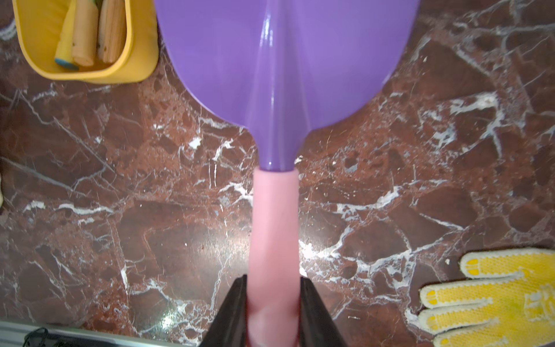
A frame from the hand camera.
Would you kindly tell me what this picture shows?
A purple shovel with a pink handle is held over a brown marbled surface, with a yellow container at the top left and a yellow and white glove at the bottom right.
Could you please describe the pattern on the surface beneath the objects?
Marbled with pale veins
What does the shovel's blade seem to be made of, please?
Smooth plastic, it seems
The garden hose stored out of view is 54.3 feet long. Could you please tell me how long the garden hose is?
The garden hose is 54.3 feet long.
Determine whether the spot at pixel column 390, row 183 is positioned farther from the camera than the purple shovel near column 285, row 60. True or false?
True
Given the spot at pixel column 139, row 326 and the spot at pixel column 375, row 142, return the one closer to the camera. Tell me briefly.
The spot at pixel column 375, row 142.
